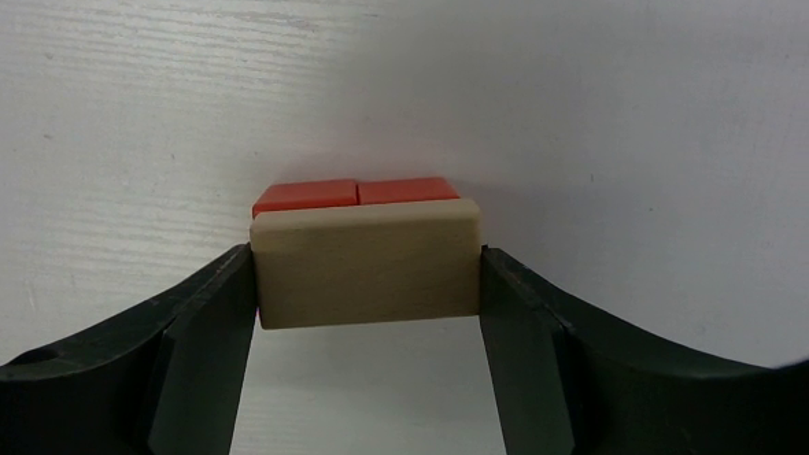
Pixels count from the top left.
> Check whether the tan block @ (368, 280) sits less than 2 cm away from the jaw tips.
yep
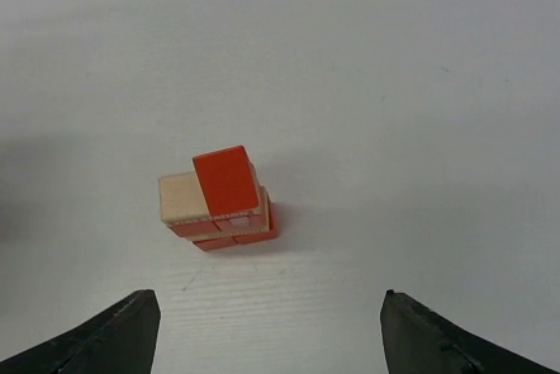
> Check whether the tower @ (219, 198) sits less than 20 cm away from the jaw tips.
yep
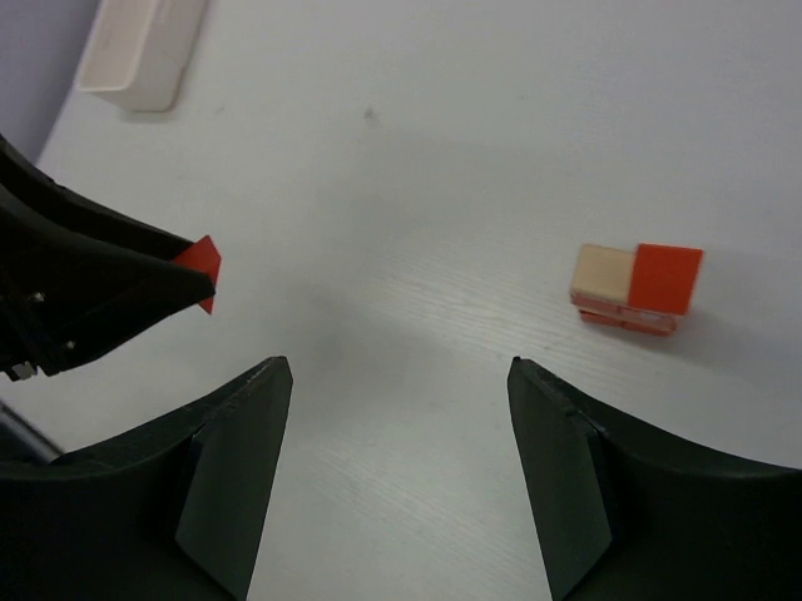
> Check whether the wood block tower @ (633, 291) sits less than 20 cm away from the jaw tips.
yep
